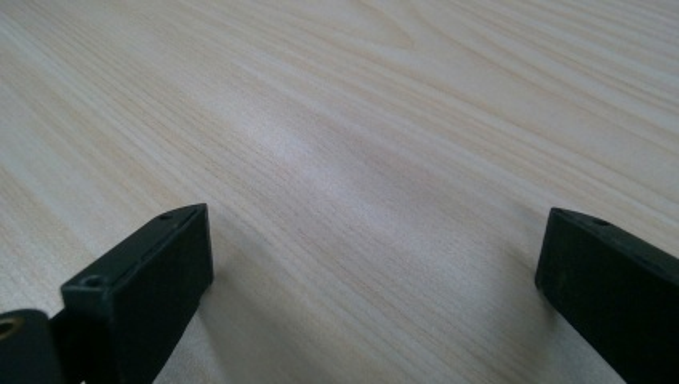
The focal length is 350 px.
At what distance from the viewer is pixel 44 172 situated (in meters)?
0.114

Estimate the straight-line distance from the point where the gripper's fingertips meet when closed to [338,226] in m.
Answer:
0.012

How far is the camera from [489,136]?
0.120 metres

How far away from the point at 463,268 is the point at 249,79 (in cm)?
10.1

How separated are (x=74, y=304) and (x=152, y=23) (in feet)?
0.458

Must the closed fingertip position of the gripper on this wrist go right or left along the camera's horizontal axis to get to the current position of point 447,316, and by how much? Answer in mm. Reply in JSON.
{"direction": "right", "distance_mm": 20}

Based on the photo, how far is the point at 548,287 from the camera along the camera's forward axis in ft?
0.279

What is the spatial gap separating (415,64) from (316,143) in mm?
53

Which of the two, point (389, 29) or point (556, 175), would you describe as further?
point (389, 29)

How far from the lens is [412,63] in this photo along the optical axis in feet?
0.447

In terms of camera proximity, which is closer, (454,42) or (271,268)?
(271,268)

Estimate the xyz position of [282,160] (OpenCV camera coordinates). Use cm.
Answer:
(-1.9, -1.0, 11.6)

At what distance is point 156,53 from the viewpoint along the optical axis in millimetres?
139

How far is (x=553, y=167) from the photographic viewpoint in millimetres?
115

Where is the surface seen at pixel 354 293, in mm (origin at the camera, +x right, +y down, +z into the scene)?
(4, 28, 96)

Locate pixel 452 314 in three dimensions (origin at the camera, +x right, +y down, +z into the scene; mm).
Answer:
(31, 33, 93)

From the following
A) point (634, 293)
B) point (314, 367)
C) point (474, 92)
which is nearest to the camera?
point (634, 293)

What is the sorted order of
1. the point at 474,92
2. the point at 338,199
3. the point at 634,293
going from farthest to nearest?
the point at 474,92 → the point at 338,199 → the point at 634,293

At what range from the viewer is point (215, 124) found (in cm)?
12.3

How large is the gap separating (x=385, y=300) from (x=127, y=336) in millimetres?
63

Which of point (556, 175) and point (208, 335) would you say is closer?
point (208, 335)

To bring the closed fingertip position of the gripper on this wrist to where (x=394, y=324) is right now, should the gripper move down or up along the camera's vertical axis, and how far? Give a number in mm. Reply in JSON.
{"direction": "down", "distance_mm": 29}

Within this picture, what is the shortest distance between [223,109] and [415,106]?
0.070 metres

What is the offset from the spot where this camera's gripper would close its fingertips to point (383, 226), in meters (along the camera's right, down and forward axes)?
(0.005, 0.004, -0.007)

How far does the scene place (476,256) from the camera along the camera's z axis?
0.330 feet

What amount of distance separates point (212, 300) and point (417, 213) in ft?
0.211

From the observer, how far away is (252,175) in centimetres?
11.3
